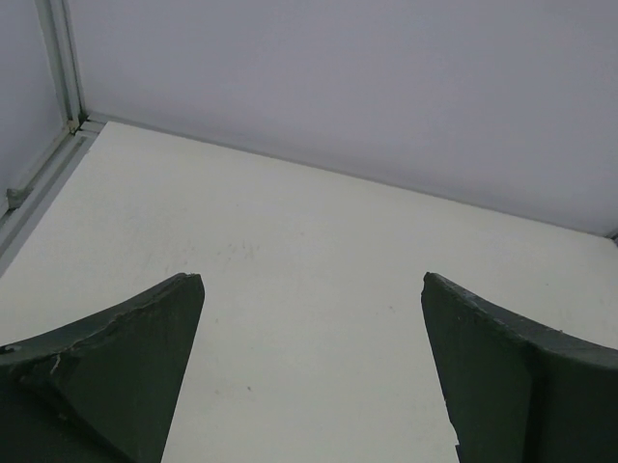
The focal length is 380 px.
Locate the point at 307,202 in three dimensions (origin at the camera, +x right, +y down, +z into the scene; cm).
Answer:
(-0.3, -5.7, 65.3)

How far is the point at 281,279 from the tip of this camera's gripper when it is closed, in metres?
0.38

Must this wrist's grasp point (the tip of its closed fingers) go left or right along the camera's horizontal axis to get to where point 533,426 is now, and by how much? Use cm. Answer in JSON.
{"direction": "right", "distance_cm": 4.4}

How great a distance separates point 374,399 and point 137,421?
0.40m

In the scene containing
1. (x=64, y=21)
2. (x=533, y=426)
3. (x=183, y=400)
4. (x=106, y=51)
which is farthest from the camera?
(x=106, y=51)

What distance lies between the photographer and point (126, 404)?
92 millimetres

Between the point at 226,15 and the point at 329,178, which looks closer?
the point at 226,15

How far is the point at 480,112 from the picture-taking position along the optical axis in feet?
2.18

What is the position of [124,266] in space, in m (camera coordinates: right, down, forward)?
(-0.232, 0.039, 0.472)

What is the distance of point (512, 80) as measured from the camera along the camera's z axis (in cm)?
62.4

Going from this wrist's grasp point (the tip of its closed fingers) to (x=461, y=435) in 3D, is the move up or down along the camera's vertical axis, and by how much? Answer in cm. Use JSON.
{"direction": "down", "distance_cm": 4.0}

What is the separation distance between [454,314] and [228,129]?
0.65 meters

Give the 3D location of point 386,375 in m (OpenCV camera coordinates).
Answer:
(0.097, 0.177, 0.474)

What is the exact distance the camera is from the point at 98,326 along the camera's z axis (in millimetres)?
90

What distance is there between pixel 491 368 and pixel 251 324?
40.3cm

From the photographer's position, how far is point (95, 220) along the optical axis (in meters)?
0.51

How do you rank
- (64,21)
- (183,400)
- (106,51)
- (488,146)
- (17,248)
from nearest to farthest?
(183,400) < (17,248) < (64,21) < (106,51) < (488,146)

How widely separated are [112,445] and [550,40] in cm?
73.6

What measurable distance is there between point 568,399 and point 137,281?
47.6cm

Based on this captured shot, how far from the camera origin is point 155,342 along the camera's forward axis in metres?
0.11

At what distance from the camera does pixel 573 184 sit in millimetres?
783

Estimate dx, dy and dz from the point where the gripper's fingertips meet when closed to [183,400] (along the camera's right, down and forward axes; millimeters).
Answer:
(-130, 153, 240)

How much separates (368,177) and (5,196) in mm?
603

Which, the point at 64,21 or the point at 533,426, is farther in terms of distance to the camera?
the point at 64,21

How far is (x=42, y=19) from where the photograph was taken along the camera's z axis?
534mm

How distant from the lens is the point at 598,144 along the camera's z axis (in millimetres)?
712
